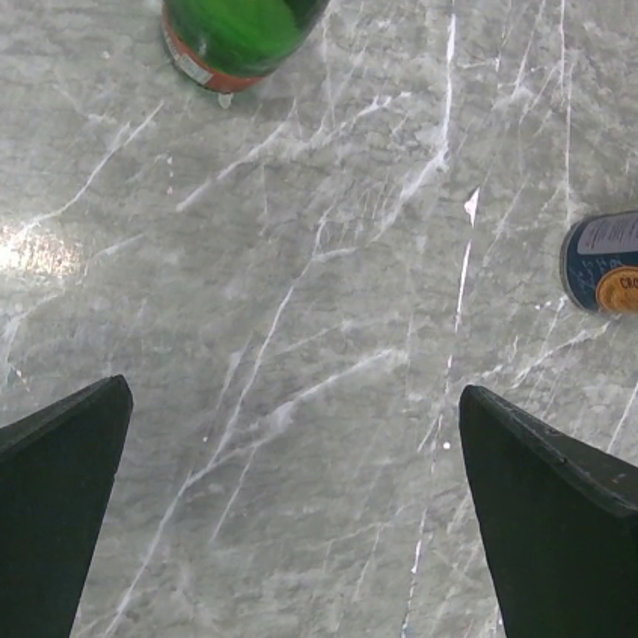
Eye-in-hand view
| the green bottle near (237, 15) lateral side relative to the gripper | left |
| fingers to the green bottle near (237, 15) forward along the tool axis | 6.9 in |
